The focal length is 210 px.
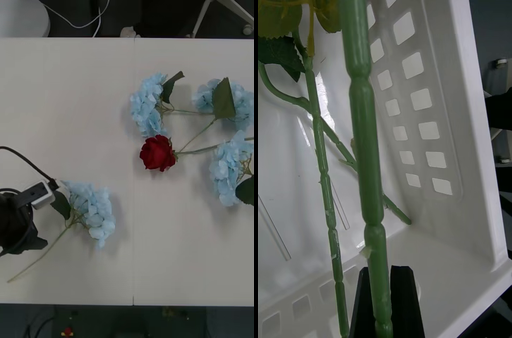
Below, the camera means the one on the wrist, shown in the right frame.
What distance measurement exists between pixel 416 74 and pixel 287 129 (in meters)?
0.11

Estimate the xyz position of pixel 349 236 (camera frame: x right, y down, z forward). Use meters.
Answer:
(-0.033, 0.068, 0.212)

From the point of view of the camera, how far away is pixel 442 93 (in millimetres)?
139

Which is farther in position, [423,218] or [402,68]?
[423,218]

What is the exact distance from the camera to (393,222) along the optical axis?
0.23m

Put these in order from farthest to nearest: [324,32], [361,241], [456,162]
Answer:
[361,241] → [324,32] → [456,162]

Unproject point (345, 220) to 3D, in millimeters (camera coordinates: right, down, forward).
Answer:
(-37, 51, 208)

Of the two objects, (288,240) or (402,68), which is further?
(288,240)

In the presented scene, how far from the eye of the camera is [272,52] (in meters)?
0.12

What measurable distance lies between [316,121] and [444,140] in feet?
0.32

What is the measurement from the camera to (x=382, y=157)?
21.6 cm

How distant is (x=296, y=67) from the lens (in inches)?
5.22

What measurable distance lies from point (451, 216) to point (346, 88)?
0.489ft

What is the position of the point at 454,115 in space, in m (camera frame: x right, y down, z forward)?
(0.047, -0.035, 0.136)

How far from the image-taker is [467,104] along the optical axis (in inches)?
5.02

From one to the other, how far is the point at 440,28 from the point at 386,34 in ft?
0.17

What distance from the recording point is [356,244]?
21.7 centimetres

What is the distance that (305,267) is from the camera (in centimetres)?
19.6

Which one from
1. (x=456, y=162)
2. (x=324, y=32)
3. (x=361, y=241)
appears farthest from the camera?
(x=361, y=241)

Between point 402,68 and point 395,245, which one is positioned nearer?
point 402,68

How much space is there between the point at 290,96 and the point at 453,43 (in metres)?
0.13

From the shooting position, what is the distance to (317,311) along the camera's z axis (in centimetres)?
17.5

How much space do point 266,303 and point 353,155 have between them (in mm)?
155
